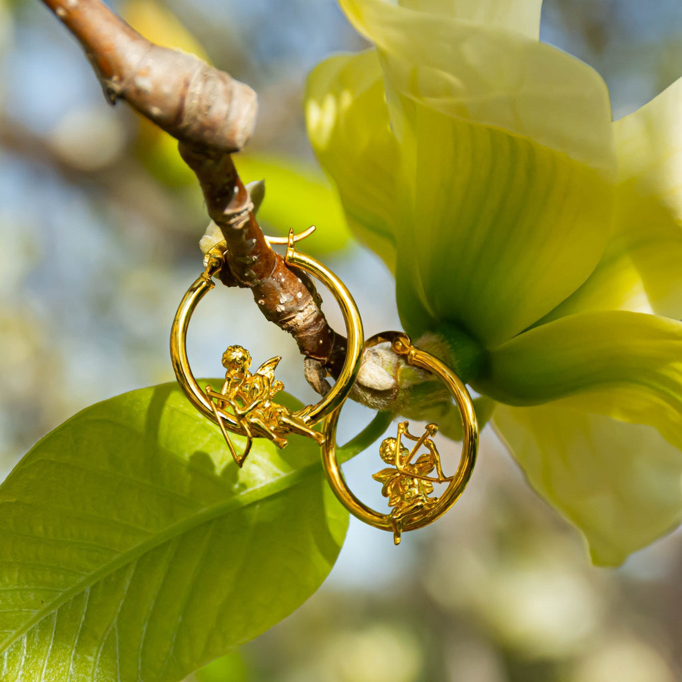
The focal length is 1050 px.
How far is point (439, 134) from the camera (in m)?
0.128
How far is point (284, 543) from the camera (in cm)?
13.8
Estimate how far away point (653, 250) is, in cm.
12.8
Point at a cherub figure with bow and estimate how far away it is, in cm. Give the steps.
Position in the image: (409, 475)
Edges: (399, 543), (408, 423)
Size in the image = √((408 - 399)² + (543 - 423)²) = 120 px
True size ≈ 1.5 cm
Depth = focal length × true size / size in the image = 1050 × 1.5 / 120 = 13.1 cm
